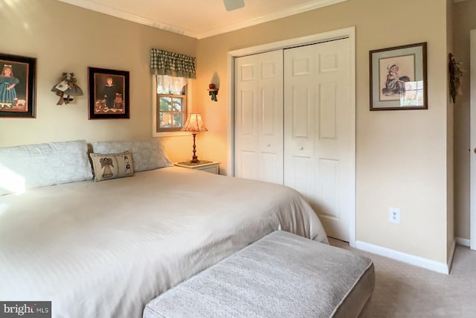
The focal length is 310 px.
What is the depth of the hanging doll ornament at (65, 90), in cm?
288.2
